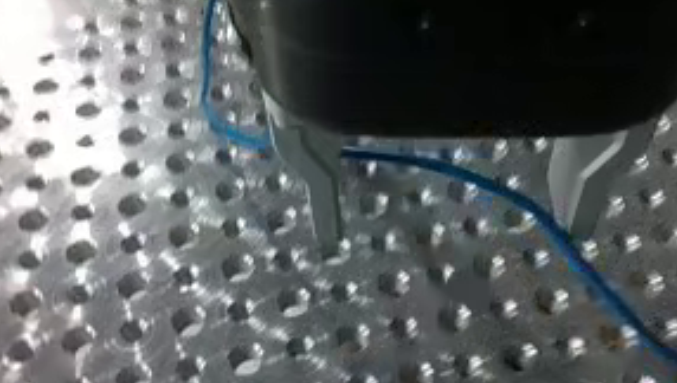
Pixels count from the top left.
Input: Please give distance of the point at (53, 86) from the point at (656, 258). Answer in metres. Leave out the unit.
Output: 0.205
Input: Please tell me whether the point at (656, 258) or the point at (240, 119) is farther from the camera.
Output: point at (240, 119)
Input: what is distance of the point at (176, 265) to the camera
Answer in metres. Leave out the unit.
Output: 0.210
